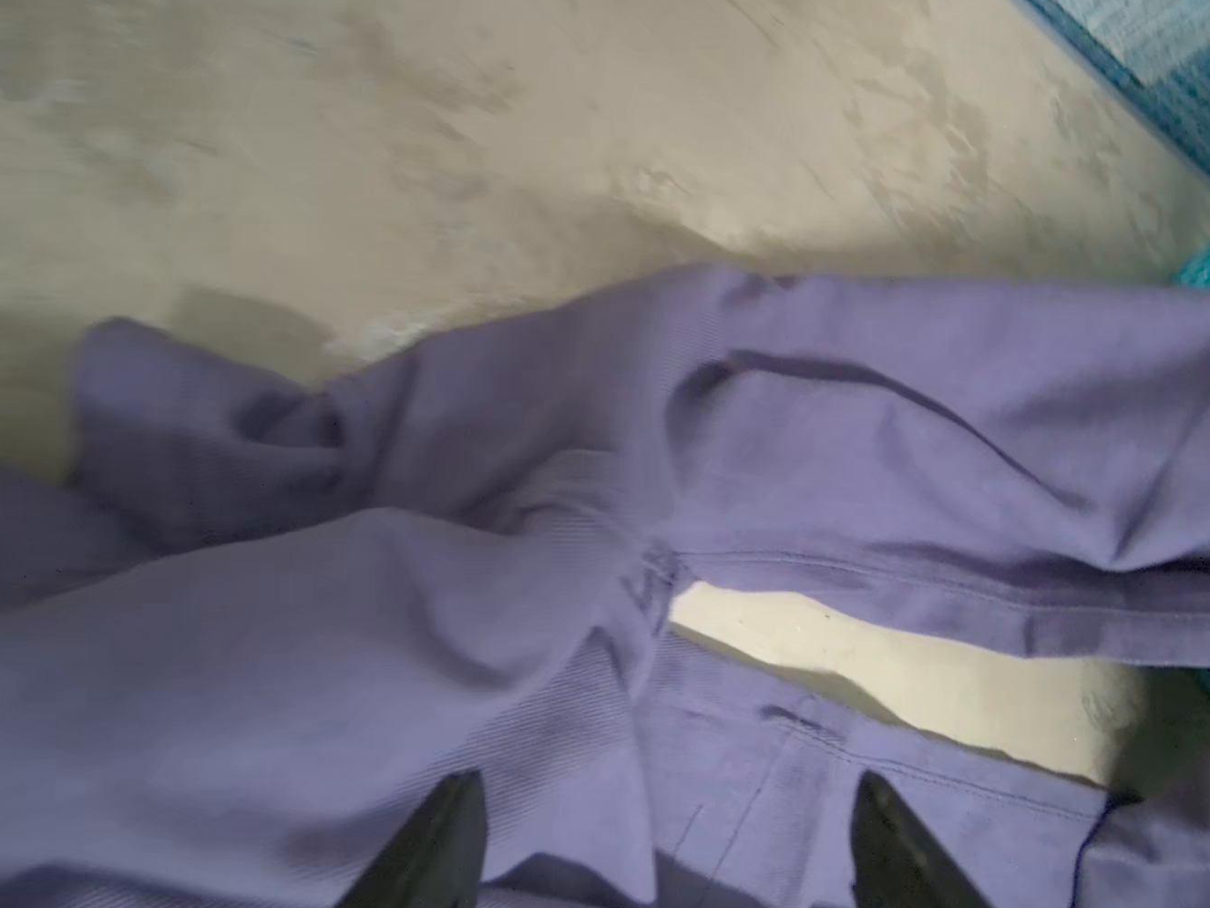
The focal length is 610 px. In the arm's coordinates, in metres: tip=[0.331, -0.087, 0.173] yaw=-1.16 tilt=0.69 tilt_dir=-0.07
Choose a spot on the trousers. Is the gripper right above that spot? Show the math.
Trousers: pixel (865, 444)
Going straight down, the gripper lands at: (516, 658)
Offset right in the image ≈ 0.140 m
Offset up in the image ≈ 0.082 m
Image right, in the arm's axes = (cos(yaw), sin(yaw)) = (cos(-1.16), sin(-1.16)) = (0.399, -0.917)
Image up, in the arm's axes = (-sin(yaw), cos(yaw)) = (0.917, 0.399)
Move = offset right × image right + offset up × image up = 0.140 × (0.399, -0.917) + 0.082 × (0.917, 0.399) = (0.131, -0.096) m
Goal = tip + move = (0.331, -0.087) + (0.131, -0.096) = (0.462, -0.183) m
Length of the move = √(0.131² + (-0.096)²) = 0.162 m
Lined up (within 0.02 m)? 0.162 ≥ 0.02, so no
